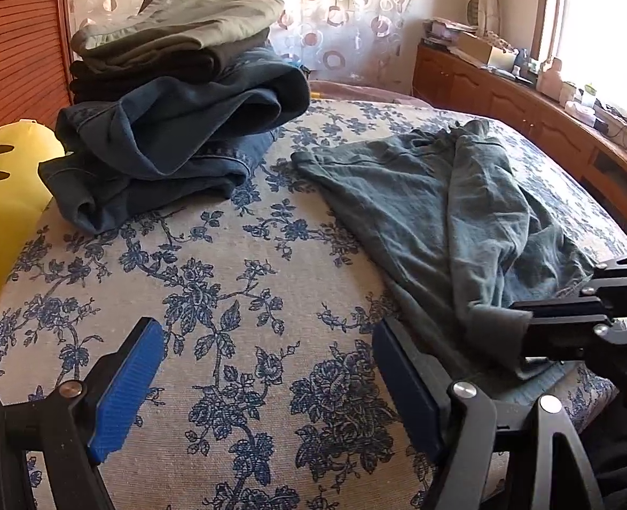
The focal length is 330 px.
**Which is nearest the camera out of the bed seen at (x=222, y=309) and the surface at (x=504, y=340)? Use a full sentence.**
Checking the bed seen at (x=222, y=309) against the surface at (x=504, y=340), the one with less depth is the surface at (x=504, y=340).

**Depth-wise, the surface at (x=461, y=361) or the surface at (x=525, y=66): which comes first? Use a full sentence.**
Of the two, the surface at (x=461, y=361) and the surface at (x=525, y=66), the one nearest the camera is the surface at (x=461, y=361).

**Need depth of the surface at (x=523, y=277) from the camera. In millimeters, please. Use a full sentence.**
The range from the camera to the surface at (x=523, y=277) is 207 mm.

